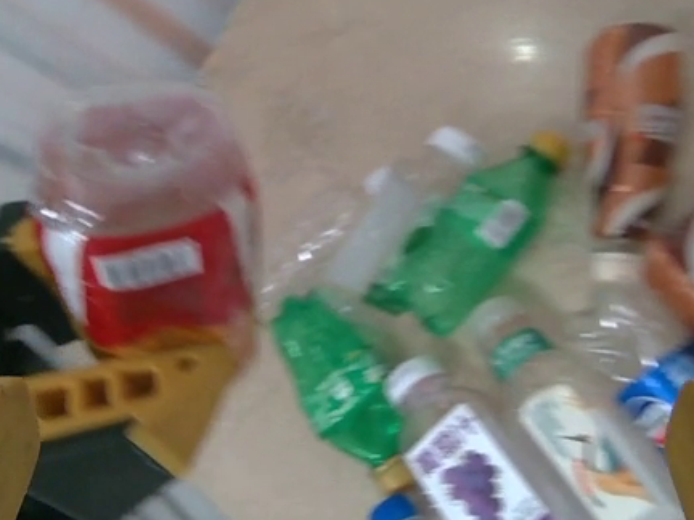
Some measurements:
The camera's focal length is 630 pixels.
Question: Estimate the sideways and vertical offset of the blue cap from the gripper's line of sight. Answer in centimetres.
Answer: 2.7 cm right and 29.0 cm down in the gripper frame.

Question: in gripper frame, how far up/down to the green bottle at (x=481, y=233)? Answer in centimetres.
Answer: The TCP, moving up or down in gripper coordinates to center on the green bottle at (x=481, y=233), needs to go 14.3 cm down.

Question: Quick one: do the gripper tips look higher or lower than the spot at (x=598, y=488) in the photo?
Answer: In the photo, the gripper tips appear higher than the spot at (x=598, y=488).

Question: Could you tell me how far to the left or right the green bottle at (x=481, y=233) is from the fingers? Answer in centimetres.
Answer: 8.3 cm right.

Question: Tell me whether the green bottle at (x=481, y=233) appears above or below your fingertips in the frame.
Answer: In the frame, the green bottle at (x=481, y=233) is above the fingertips.

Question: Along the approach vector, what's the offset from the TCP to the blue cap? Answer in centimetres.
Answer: Approx. 18.8 cm.

